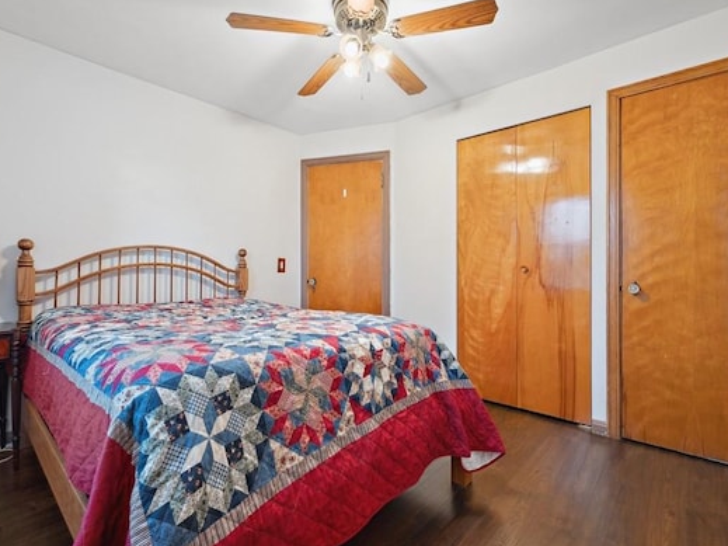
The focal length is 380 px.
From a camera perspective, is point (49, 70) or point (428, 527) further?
point (49, 70)

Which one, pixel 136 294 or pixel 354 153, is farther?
pixel 354 153

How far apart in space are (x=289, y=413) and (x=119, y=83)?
8.71ft

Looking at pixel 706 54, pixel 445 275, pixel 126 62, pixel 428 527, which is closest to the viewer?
pixel 428 527

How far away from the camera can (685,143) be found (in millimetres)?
2106

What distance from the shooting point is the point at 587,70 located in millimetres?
2435

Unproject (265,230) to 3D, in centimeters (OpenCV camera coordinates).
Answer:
(-92, -40, 356)

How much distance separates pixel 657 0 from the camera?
1907 millimetres

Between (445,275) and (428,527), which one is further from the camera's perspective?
(445,275)

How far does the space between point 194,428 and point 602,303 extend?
2.42 m

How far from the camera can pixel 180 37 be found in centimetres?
220

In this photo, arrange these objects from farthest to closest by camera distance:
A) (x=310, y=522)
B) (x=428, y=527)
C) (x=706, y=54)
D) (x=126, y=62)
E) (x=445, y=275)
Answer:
(x=445, y=275) → (x=126, y=62) → (x=706, y=54) → (x=428, y=527) → (x=310, y=522)

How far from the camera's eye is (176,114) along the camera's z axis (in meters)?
2.87

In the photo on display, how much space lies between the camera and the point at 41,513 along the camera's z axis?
1601 mm

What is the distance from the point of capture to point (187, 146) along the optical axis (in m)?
2.94

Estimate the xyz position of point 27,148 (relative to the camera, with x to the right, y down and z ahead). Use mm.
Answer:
(-1971, -731, 2193)

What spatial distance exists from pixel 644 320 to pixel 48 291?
3535 millimetres

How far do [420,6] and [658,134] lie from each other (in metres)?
1.54

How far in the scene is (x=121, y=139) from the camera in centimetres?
258

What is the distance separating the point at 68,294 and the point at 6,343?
56cm

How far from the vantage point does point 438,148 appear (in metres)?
3.20

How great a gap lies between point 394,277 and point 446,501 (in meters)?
2.03

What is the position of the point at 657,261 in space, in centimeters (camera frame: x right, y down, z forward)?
(170, -7, 222)
